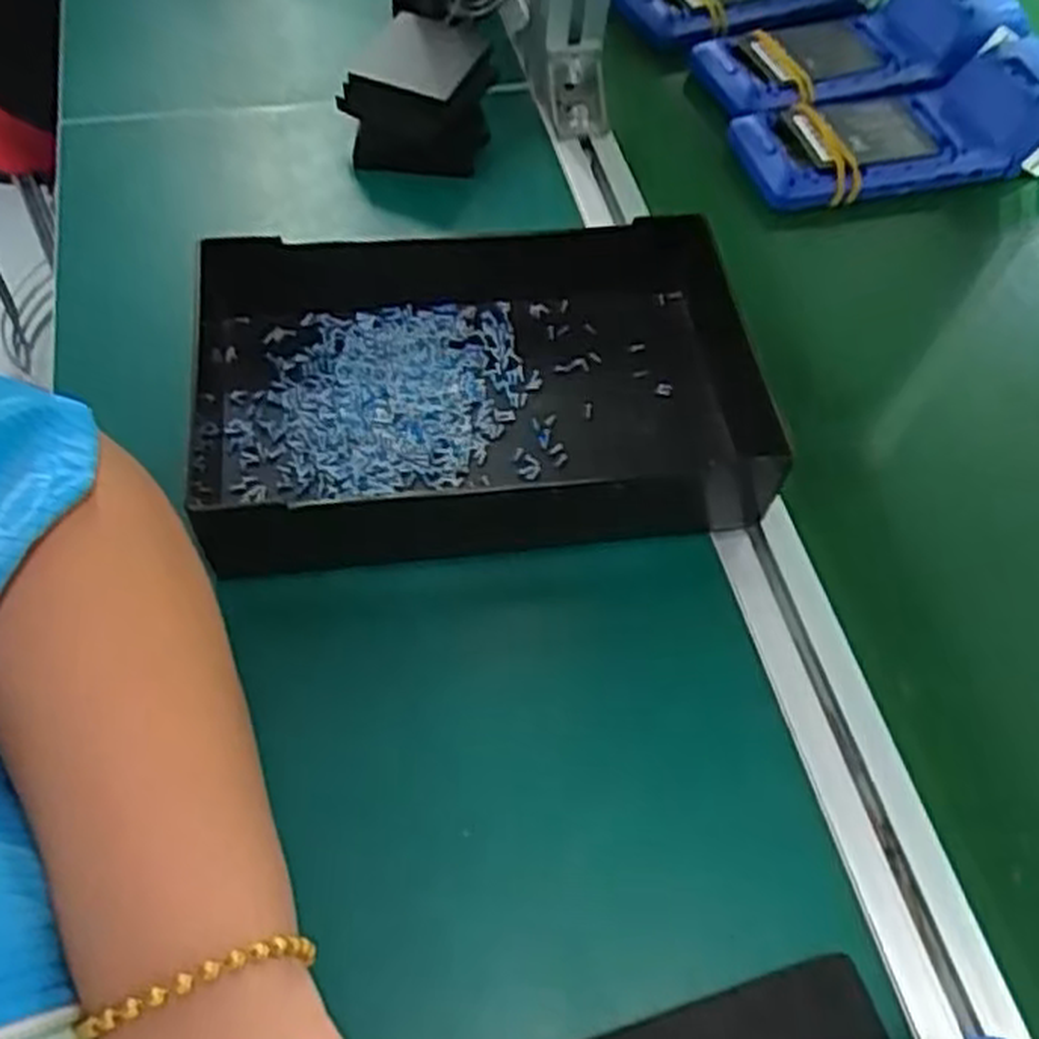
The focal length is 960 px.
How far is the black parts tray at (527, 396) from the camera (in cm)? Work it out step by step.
Edges: (186, 460), (784, 430)
True size ≈ 28.7 cm
Size in the image = √((784 - 186)² + (460 - 430)²) = 599 px
Depth = focal length × true size / size in the image = 960 × 28.7 / 599 = 46.0 cm
